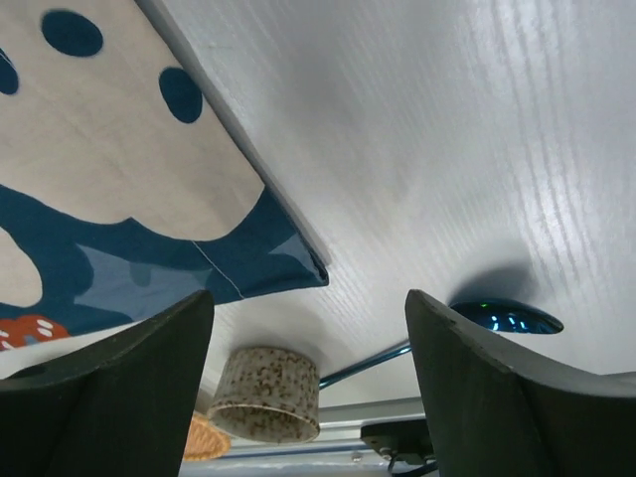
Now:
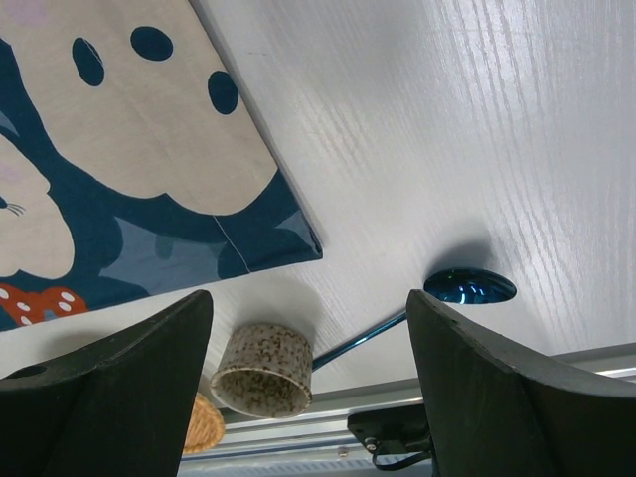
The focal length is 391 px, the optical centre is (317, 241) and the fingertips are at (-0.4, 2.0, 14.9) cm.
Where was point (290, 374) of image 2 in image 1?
[293, 409]
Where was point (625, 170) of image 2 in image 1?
out of view
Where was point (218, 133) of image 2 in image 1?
[183, 147]
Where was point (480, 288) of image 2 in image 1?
[521, 321]
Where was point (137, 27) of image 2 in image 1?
[47, 12]
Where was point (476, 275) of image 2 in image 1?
[517, 308]
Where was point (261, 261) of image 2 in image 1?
[256, 287]
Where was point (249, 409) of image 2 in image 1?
[253, 436]
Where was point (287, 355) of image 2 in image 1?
[290, 385]
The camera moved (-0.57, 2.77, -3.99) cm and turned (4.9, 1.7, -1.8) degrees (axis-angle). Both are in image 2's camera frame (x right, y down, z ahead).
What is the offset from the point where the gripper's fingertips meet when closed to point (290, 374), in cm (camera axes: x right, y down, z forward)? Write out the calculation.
Same point in image 1: (293, 409)
Lens distortion: small
Corrected for the turn = (293, 409) rotated by (-4.9, -1.7, 1.8) degrees = (274, 450)
Parallax in y = 450 - 374 = 76 px
Pixels from centre = 450 - 241 = 209 px
Depth = (focal length × move down - pixels from centre × move ahead) / parallax = (391 × 2.77 - 209 × (-3.99)) / 76 = (1083.07 - (-833.91)) / 76 = 1916.98 / 76 = 25.2 cm
Right of the camera = (x - centre x) × depth / focal length = (290 - 317) × 25.2 / 391 = -1.7 cm
Down from the camera = (y - centre y) × depth / focal length = (374 - 241) × 25.2 / 391 = 8.6 cm
From the fingertips = (right, down, depth) - fingertips = (-1.7, 8.6, 25.2) - (-0.4, 2.0, 14.9) = (-1.3, 6.6, 10.3) cm
Is that point where the fingertips would close? no
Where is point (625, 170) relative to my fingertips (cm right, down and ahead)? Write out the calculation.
Same point in image 1: out of view, so can't triangulate
Estimated depth ≈ 17.7 cm
Right of the camera ≈ 14.2 cm
Down from the camera ≈ -3.3 cm
From the fingertips = (right, down, depth) - fingertips = (14.2, -3.3, 17.7) - (-0.4, 2.0, 14.9) = (14.6, -5.3, 2.8) cm
Is that point where the fingertips would close? no
